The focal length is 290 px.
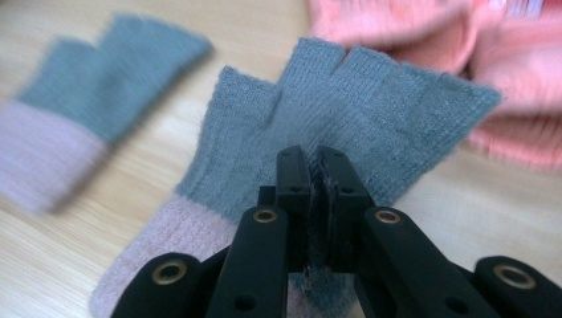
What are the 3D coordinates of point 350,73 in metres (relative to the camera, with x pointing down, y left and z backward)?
(-0.036, -0.029, -0.119)

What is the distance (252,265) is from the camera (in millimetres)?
56

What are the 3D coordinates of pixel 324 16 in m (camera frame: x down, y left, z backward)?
(-0.089, -0.027, -0.178)

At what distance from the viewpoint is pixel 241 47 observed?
21.8 cm

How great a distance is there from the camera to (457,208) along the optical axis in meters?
0.154

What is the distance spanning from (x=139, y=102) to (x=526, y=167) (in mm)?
234

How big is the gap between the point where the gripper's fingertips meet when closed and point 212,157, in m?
0.039

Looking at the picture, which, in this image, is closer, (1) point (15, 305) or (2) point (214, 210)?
(2) point (214, 210)

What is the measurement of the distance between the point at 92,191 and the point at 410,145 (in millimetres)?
172

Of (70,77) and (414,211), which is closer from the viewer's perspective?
(414,211)

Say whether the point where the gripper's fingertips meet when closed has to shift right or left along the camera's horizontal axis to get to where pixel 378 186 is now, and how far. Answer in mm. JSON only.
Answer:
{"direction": "right", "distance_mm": 28}

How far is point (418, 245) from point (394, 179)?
48mm

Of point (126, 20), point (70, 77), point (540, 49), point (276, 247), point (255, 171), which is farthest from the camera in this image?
point (126, 20)

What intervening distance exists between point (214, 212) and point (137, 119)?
0.111 m

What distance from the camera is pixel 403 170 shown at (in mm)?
105

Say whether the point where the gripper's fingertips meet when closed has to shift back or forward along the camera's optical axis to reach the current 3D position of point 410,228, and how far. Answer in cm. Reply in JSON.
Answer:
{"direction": "back", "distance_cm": 4.5}

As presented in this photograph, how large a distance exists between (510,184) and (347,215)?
139 millimetres

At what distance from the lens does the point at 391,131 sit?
0.346 ft

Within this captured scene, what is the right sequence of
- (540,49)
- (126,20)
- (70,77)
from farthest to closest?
1. (126,20)
2. (70,77)
3. (540,49)

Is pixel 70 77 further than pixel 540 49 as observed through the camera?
Yes

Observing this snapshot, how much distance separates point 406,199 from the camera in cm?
15.7

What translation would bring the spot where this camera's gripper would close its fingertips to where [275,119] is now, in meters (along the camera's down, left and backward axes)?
(-0.024, 0.011, -0.003)

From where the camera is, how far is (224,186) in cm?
11.3

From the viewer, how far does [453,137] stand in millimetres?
98

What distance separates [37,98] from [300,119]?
0.185 metres

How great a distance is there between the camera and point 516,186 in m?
0.158

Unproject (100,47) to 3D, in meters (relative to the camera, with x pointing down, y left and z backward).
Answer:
(-0.084, 0.134, -0.212)
